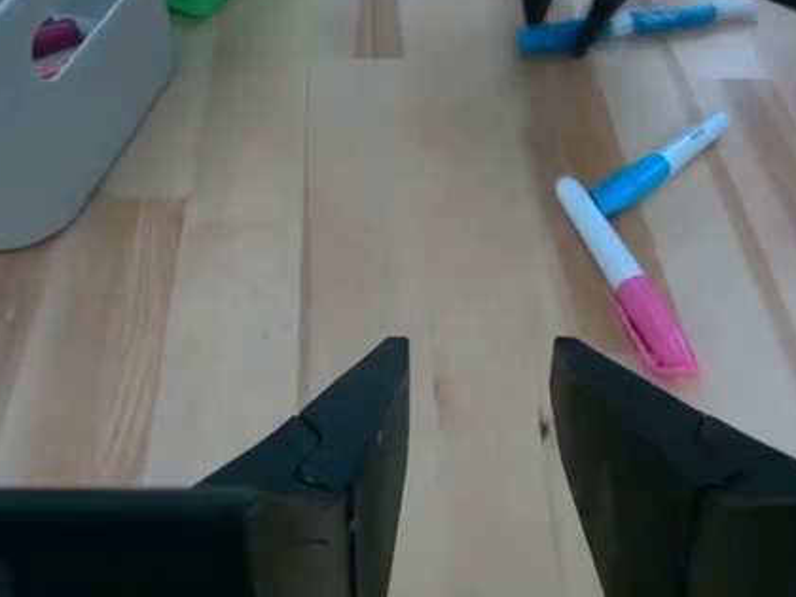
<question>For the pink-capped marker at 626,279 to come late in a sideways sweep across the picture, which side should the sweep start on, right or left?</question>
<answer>left</answer>
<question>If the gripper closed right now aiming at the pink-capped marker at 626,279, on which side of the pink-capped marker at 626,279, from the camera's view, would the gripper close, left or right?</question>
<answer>left</answer>
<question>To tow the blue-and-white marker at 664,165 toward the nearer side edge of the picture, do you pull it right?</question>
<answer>yes</answer>
